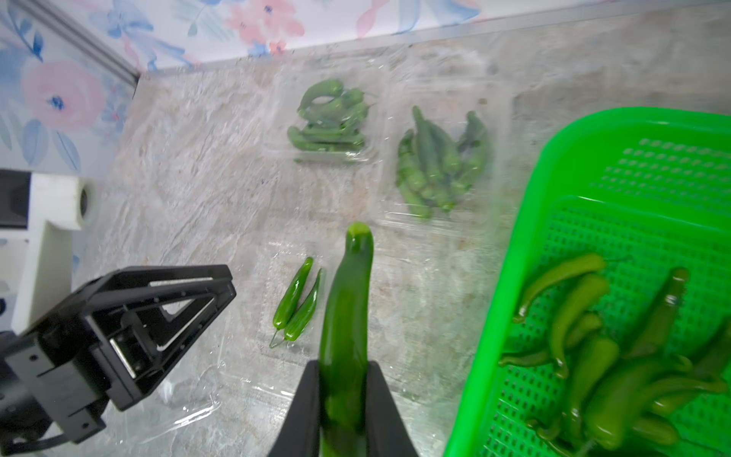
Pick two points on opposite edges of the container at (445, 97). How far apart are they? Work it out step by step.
Actual size ≈ 21.0 cm
Opposite edges: (430, 228), (455, 78)
Size in the image = √((455 - 430)² + (228 - 78)²) = 152 px
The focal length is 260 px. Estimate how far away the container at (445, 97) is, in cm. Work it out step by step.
Depth = focal length · actual size / size in the image = 260 · 21.0 / 152 = 35.9 cm
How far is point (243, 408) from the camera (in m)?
0.354
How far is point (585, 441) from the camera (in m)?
0.213
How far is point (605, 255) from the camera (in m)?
0.264
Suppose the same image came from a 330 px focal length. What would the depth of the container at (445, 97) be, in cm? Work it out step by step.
Depth = focal length · actual size / size in the image = 330 · 21.0 / 152 = 45.6 cm
